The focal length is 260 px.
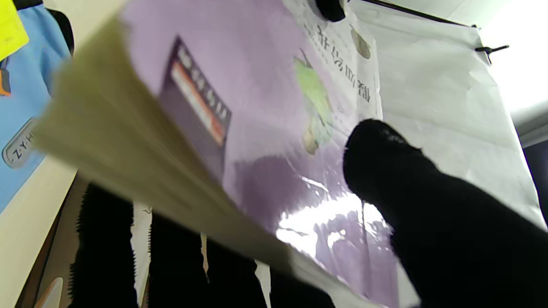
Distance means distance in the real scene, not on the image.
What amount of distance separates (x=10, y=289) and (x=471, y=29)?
1.418 meters

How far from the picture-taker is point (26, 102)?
23.5 centimetres

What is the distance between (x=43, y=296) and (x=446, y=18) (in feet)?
4.500

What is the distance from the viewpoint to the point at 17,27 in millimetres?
205

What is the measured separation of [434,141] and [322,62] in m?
0.676

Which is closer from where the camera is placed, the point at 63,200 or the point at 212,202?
the point at 212,202

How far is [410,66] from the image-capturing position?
2.756ft

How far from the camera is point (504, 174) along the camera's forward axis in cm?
70.1

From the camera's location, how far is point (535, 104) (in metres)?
1.128

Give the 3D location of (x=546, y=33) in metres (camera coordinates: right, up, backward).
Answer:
(0.915, 0.405, -0.927)

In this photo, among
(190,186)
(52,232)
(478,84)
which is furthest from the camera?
(478,84)

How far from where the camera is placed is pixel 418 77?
81.7 cm

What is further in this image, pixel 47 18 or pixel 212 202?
pixel 47 18

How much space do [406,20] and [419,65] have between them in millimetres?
223

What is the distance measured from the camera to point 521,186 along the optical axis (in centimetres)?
69.9

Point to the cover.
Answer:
(258, 130)

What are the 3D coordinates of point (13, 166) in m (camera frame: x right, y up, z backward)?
(-0.247, -0.012, -0.227)

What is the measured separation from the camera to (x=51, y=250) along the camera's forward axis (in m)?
0.441
